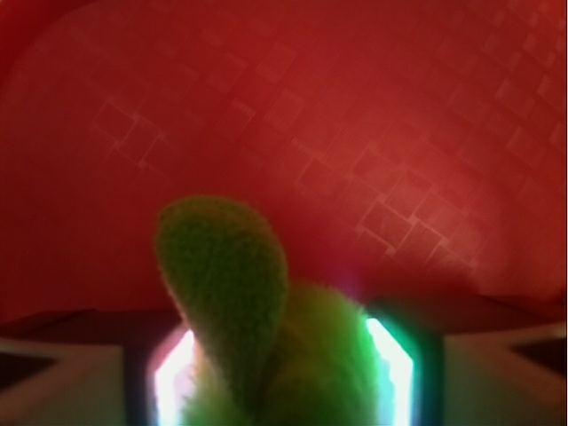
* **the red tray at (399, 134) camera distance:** 6.4 centimetres
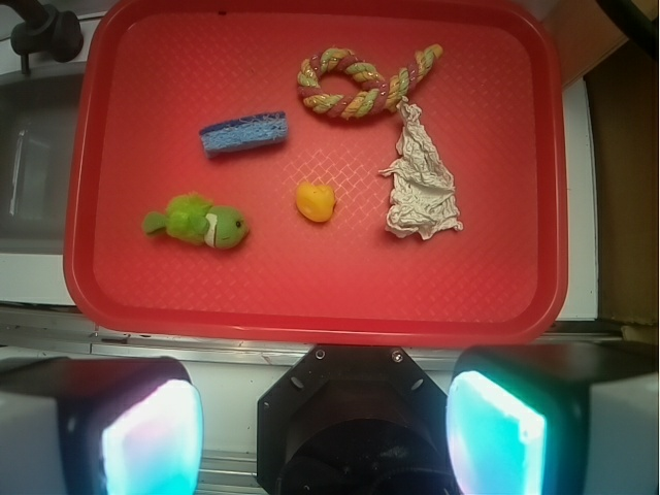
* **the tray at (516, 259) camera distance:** 28.1 centimetres
